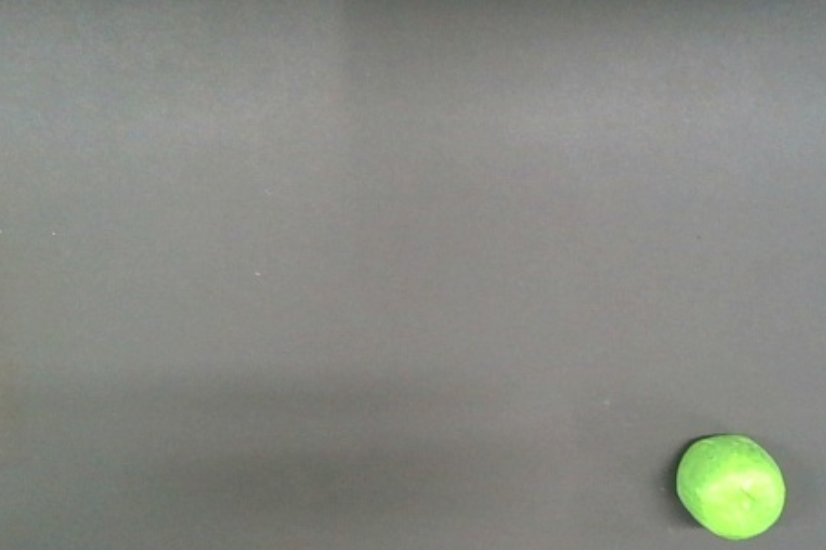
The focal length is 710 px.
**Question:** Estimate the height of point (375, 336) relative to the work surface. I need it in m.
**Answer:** Approximately 0.000 m.

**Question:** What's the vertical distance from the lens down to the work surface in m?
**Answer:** Approximately 0.547 m.

